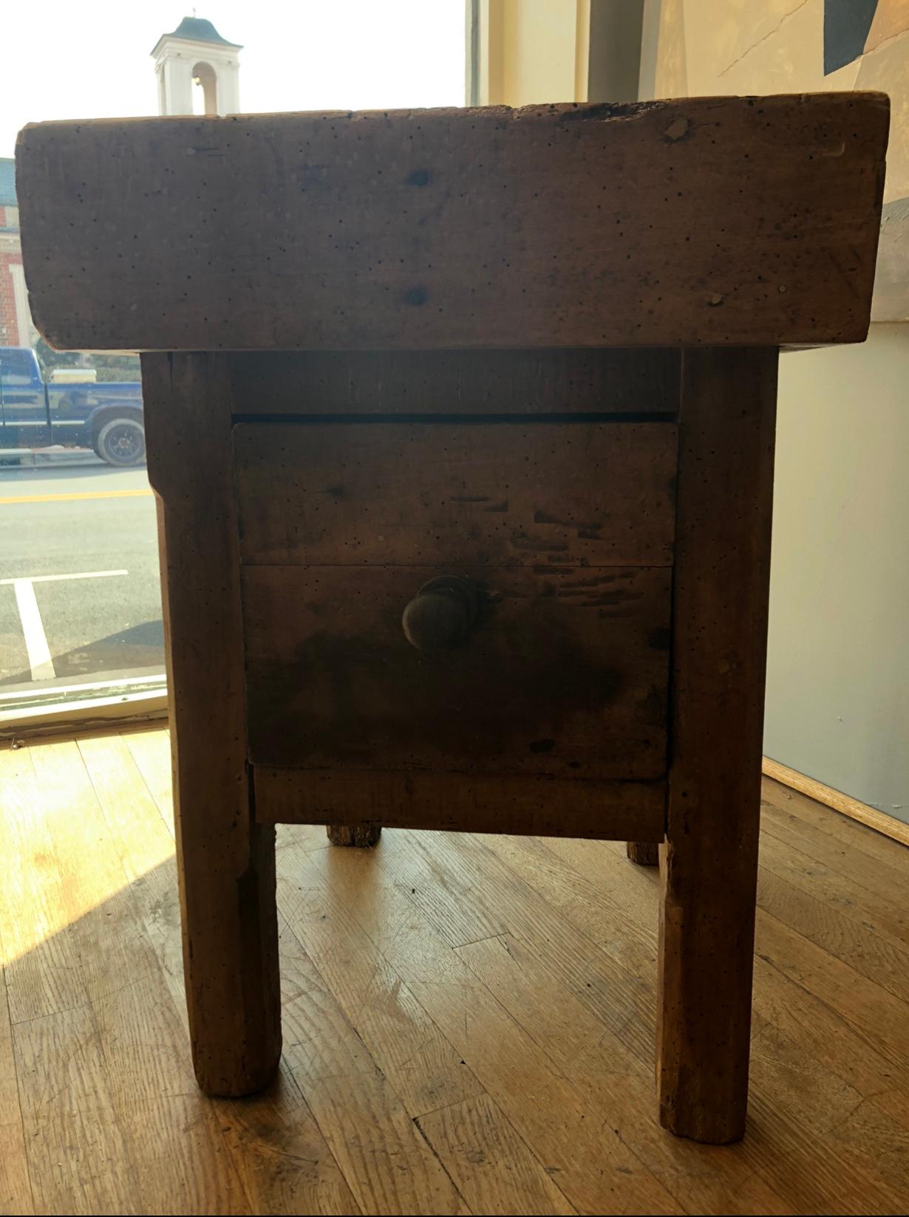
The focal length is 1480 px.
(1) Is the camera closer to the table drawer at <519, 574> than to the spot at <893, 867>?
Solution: yes
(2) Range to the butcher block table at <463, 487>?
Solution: roughly 113.3 cm
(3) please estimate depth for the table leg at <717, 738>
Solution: roughly 114.2 cm
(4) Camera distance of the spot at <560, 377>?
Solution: roughly 112.1 cm
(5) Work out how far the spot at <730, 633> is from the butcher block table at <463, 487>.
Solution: roughly 23.2 cm
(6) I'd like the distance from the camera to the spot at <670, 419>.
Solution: roughly 112.3 cm
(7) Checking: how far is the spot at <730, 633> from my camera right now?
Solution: roughly 112.9 cm
